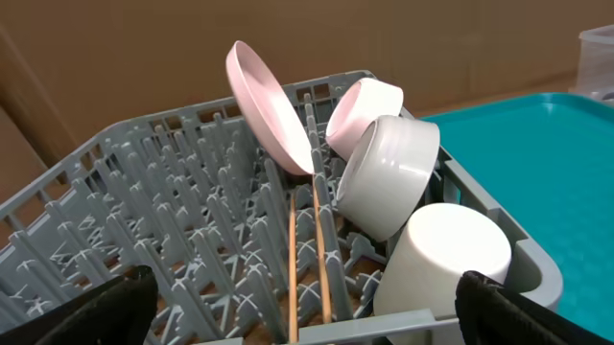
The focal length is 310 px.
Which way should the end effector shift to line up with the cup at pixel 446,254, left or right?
Right.
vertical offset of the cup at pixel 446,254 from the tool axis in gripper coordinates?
Down 4.1 cm.
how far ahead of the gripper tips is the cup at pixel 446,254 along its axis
~6.1 cm.
